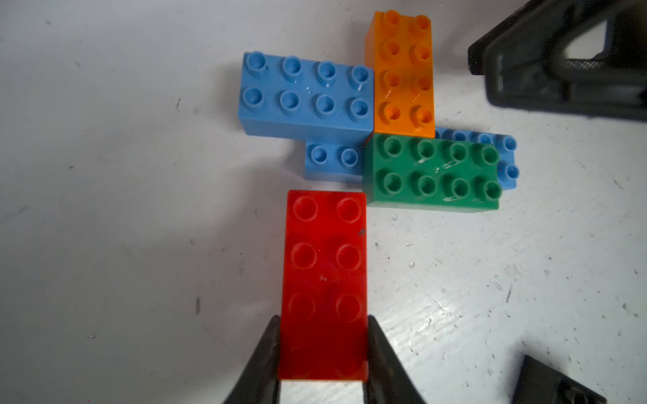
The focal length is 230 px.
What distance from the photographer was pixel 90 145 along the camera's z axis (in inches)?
5.07

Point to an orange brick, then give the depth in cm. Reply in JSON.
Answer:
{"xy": [403, 74], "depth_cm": 11.3}

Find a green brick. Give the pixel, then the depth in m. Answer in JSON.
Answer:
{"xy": [434, 171], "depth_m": 0.108}

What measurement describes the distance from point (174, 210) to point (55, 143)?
7.5 centimetres

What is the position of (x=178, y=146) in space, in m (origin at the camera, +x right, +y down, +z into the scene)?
(-0.085, -0.028, 0.134)

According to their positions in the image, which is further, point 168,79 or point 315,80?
point 168,79

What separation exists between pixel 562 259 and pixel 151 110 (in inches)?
10.92

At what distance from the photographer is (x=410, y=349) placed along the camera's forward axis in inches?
5.25

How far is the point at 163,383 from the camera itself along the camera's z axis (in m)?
0.12

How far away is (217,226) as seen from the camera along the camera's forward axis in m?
0.13

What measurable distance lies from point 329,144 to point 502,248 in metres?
0.13

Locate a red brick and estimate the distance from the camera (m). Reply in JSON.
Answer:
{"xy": [325, 266], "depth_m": 0.083}

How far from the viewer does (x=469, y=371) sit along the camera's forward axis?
13.5 cm

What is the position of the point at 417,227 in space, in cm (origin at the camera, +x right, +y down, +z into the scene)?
(6.0, 1.8, 14.3)

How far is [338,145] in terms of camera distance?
121mm

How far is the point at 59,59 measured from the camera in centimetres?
13.4

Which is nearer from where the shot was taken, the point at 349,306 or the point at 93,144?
the point at 349,306

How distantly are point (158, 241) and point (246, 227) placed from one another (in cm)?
4.8

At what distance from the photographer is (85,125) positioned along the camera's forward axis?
13.0cm

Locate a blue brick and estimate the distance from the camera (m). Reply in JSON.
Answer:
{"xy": [304, 94], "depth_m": 0.107}

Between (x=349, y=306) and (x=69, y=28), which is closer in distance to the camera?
(x=349, y=306)
